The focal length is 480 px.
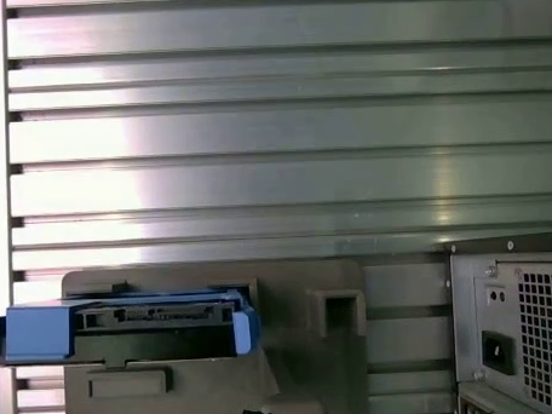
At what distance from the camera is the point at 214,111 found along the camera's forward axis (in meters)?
0.36

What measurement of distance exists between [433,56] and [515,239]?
0.17m

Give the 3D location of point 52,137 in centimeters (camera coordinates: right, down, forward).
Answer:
(-16.7, -5.2, 35.0)

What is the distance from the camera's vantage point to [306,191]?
0.36 metres

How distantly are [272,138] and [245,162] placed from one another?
27 millimetres

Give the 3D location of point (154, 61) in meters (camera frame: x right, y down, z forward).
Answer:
(-0.092, -0.110, 0.362)

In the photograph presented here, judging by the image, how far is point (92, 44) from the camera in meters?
0.36

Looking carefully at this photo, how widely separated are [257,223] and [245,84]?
0.344ft

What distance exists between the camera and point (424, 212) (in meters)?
0.37

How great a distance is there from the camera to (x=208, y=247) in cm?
35.0

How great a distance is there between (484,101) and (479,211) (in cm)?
8.4

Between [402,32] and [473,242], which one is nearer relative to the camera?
[473,242]

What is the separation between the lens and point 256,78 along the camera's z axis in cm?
36.7

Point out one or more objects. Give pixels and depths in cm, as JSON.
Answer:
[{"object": "disk", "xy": [128, 322], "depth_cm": 19.0}, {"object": "fixture", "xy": [322, 358], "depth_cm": 34.2}]

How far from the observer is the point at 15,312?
18.2cm

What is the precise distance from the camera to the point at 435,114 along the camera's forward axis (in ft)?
1.23

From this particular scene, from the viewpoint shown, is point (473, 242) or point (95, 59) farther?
point (95, 59)

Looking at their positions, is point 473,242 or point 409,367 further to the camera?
point 409,367
